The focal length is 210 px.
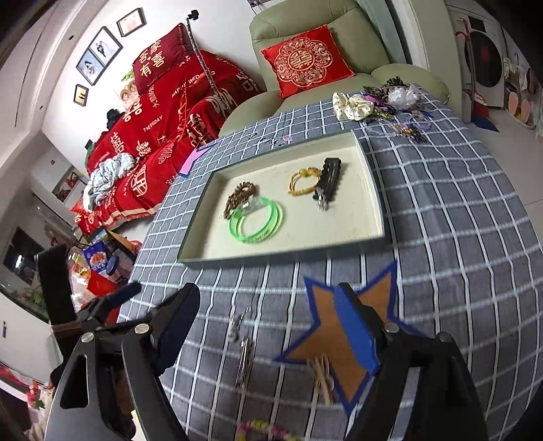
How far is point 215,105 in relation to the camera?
94.3 cm

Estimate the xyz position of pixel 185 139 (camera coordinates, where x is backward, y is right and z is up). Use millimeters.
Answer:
(-1139, -502, 574)

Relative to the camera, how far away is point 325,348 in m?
0.177

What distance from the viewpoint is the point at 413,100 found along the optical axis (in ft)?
0.902

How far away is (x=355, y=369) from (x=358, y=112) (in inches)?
16.22

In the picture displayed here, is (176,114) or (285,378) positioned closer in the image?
(285,378)

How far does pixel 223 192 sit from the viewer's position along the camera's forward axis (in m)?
0.408

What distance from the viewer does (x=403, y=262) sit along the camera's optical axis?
0.186 meters

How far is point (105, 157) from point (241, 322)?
271.0 centimetres

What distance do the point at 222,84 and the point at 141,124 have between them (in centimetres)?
99.4

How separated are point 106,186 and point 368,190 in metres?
2.350

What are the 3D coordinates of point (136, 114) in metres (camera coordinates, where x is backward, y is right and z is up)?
(-1.492, -1.243, 1.132)

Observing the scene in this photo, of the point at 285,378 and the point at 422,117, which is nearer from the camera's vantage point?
the point at 285,378

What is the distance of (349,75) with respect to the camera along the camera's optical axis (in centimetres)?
74.0

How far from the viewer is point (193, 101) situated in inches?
38.10

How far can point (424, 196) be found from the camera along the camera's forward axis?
0.207 m

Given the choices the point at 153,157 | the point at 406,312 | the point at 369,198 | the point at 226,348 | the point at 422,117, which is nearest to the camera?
the point at 406,312

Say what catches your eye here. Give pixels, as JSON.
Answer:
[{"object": "silver chain", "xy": [243, 345]}, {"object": "green armchair", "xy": [305, 20]}]
